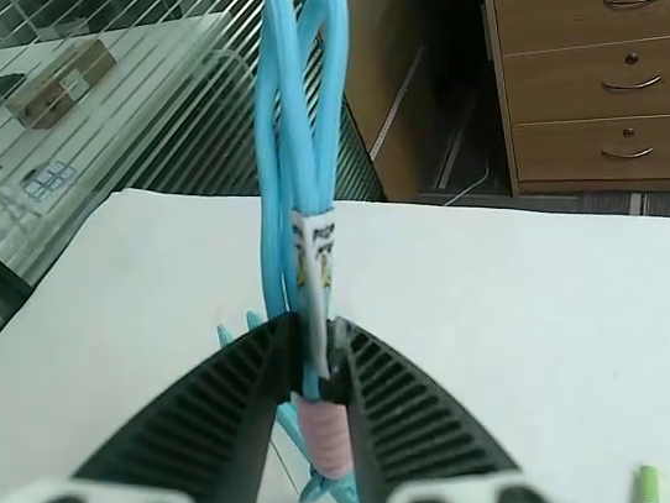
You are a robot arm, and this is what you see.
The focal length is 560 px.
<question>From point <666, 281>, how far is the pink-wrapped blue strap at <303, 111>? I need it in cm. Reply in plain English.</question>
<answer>As the crow flies, point <666, 281> to the pink-wrapped blue strap at <303, 111> is 41.6 cm.</answer>
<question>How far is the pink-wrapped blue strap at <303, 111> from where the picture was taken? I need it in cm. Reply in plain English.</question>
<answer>The pink-wrapped blue strap at <303, 111> sits 12.2 cm from the camera.</answer>
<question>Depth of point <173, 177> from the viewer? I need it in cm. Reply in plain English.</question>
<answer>The range from the camera to point <173, 177> is 96.5 cm.</answer>
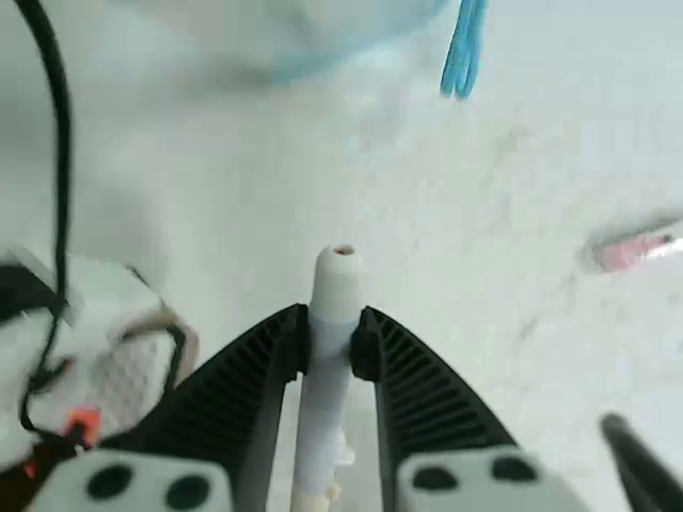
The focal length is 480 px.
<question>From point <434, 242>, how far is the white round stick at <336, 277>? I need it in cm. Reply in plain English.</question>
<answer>As the crow flies, point <434, 242> to the white round stick at <336, 277> is 18.5 cm.</answer>
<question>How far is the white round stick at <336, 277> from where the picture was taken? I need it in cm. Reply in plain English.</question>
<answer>The white round stick at <336, 277> sits 12.4 cm from the camera.</answer>
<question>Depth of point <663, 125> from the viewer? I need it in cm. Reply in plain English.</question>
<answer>The range from the camera to point <663, 125> is 30.5 cm.</answer>
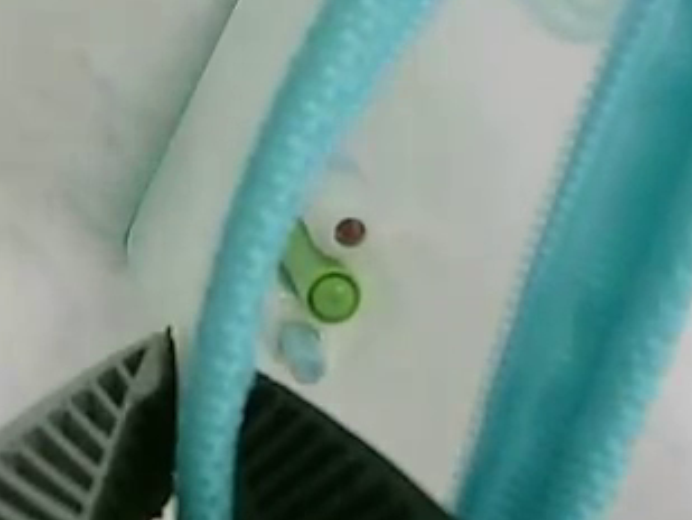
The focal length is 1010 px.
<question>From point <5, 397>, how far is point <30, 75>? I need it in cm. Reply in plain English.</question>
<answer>As the crow flies, point <5, 397> to point <30, 75> is 9.6 cm.</answer>
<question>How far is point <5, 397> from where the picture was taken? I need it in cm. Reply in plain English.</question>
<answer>Point <5, 397> sits 29.4 cm from the camera.</answer>
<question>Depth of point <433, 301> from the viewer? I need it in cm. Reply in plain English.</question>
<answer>The range from the camera to point <433, 301> is 30.3 cm.</answer>
